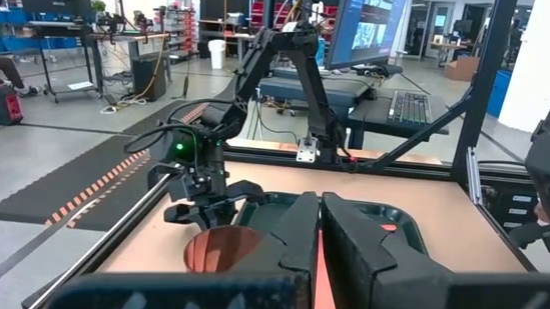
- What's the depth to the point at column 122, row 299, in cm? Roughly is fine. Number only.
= 4
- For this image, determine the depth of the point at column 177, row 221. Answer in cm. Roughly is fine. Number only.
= 61
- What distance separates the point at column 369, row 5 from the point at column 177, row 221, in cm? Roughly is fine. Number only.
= 99
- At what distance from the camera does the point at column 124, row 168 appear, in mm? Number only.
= 2599
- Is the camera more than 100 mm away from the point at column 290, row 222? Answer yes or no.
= No.
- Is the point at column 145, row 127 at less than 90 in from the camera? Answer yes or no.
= No.
